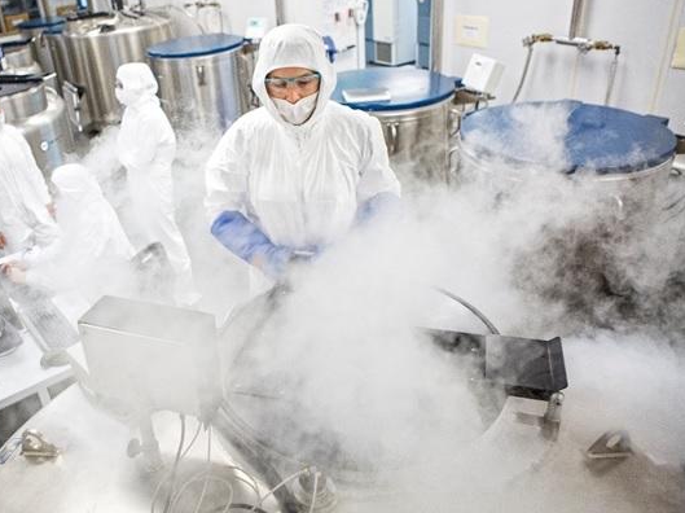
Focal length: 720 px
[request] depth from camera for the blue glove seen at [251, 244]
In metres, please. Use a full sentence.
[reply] From the lens, the blue glove seen at [251, 244] is about 2.41 m away.
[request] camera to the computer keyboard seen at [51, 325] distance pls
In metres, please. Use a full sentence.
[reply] In this image, the depth of the computer keyboard seen at [51, 325] is roughly 2.95 m.
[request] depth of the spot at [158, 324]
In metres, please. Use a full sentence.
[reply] The camera sees the spot at [158, 324] at a depth of 1.59 m.
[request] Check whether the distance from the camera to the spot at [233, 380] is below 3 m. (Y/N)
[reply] Y
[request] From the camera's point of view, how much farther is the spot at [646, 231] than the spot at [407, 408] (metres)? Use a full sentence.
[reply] In this image, the spot at [646, 231] is behind the spot at [407, 408] by roughly 0.73 m.
